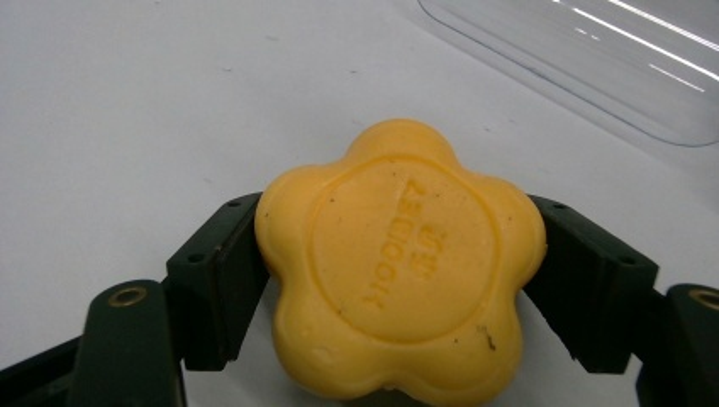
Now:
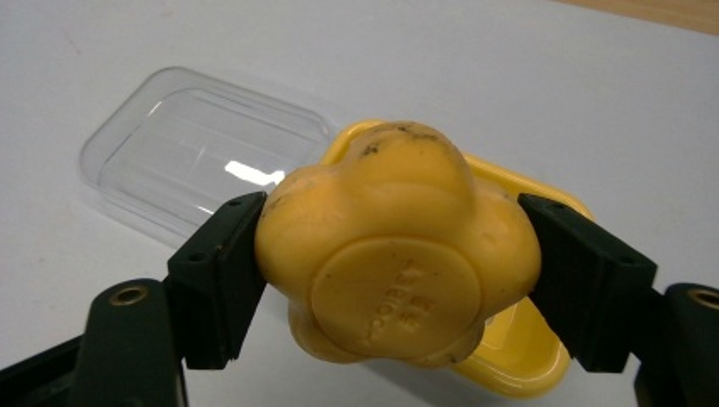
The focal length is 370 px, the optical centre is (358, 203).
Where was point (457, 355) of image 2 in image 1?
on the gripper
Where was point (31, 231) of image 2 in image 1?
[332, 35]
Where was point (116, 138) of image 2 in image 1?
out of view
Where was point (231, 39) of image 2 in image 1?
out of view
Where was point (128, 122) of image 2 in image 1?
out of view
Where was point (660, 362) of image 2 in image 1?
on the gripper
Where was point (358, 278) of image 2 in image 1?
moved
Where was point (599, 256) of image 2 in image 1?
on the gripper
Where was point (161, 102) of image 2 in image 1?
out of view
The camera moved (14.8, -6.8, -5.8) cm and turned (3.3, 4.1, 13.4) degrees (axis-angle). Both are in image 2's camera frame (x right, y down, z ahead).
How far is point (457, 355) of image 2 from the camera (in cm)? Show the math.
Same point in image 1: it moves with the camera, so can't triangulate
Depth by eye ≈ 8.0 cm
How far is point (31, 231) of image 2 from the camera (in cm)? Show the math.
Same point in image 1: (332, 35)
Lens distortion: small
Corrected for the turn = (332, 35) rotated by (-3.3, -4.1, -13.4) degrees = (271, 72)
Disparity in x = 271 - 31 = 240 px
Pixels from centre = 271 - 358 = -87 px
Depth = (focal length · move right - pixels from centre · move ahead) / disparity = (370 · 14.8 - (-87) · (-5.8)) / 240 = (5476 - 504.6) / 240 = 4971.4 / 240 = 20.7 cm
